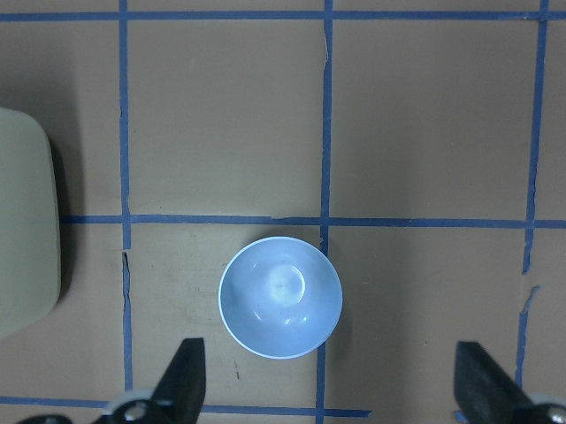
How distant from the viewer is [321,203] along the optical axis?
49.3cm

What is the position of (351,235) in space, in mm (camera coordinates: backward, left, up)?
(-495, -80, -26)

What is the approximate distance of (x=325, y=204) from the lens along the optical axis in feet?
1.616

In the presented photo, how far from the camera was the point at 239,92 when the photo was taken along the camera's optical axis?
0.484 metres

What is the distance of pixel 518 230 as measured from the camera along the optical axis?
48.3cm

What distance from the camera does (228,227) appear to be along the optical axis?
1.645ft

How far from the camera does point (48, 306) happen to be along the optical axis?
487 mm

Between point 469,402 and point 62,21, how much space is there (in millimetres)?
561

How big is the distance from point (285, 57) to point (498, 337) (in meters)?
0.421

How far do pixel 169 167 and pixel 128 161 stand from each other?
0.050 m

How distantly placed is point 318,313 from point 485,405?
0.371m

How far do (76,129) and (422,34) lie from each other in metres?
0.424

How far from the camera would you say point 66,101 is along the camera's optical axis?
1.624 feet

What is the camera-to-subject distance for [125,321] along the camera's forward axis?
517mm

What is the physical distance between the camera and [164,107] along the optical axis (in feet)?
1.608

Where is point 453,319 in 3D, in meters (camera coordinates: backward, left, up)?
(-0.496, -0.204, -0.128)

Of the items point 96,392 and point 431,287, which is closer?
point 431,287

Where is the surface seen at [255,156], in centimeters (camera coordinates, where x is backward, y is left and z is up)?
(-49.1, 3.6, 6.8)

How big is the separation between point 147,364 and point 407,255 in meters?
0.353

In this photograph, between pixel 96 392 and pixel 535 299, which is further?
pixel 96 392
